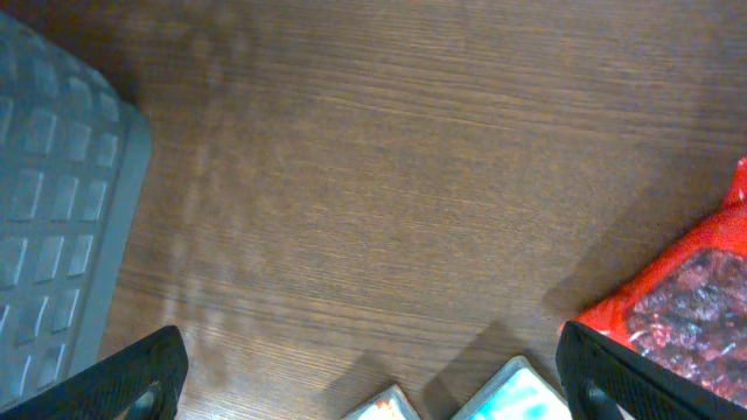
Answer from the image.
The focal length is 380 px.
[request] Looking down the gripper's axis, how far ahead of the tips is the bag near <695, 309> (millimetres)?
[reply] Along the tool axis, the bag near <695, 309> sits beyond the tool tip by 90 mm.
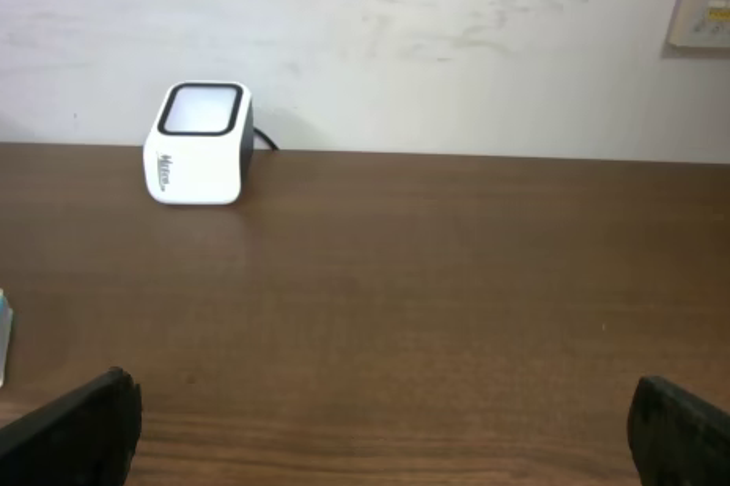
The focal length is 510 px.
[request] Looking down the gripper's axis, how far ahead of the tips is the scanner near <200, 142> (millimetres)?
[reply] Along the tool axis, the scanner near <200, 142> sits beyond the tool tip by 387 mm.
